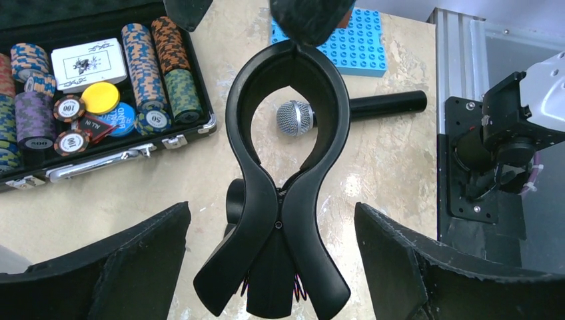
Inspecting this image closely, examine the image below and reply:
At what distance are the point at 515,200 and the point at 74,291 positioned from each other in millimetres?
523

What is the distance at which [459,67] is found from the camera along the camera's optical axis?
1.640 ft

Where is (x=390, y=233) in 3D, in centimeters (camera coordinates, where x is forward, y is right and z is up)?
(10.0, 3.6, -2.5)

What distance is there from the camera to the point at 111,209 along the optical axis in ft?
1.211

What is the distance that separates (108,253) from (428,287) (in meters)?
0.089

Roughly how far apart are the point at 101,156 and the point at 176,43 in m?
0.194

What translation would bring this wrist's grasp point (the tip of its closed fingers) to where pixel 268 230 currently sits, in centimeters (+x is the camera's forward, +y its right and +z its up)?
(-5.2, 0.2, 0.2)

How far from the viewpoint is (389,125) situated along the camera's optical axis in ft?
1.482

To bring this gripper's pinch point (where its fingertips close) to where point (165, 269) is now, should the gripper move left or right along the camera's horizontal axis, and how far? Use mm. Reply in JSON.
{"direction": "left", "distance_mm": 41}

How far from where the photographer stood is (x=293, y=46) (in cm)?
9.8

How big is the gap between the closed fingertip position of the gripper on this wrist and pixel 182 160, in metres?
0.289

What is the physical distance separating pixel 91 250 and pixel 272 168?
12.83 inches

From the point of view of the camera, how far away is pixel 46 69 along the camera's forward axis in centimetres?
39.4

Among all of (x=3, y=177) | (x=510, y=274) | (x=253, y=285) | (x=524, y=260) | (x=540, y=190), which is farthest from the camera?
(x=540, y=190)

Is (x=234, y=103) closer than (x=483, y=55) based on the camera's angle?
Yes

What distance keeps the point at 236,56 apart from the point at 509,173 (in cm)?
46.2

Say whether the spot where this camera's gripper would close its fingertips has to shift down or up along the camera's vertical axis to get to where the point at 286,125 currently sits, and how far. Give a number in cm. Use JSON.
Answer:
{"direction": "up", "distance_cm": 7.6}

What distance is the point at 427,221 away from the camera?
1.324ft

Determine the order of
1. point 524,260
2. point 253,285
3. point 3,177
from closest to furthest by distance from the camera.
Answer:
point 253,285, point 3,177, point 524,260

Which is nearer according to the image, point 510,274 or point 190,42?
point 510,274

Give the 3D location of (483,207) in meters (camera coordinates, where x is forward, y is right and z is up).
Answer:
(0.404, 0.280, -0.064)

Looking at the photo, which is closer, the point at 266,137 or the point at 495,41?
the point at 266,137

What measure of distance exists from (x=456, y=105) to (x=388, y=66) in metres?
0.127

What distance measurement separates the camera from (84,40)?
0.417m

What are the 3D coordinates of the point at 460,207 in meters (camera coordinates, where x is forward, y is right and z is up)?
(0.402, 0.245, -0.063)

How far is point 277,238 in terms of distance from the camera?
98mm

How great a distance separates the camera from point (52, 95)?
386 mm
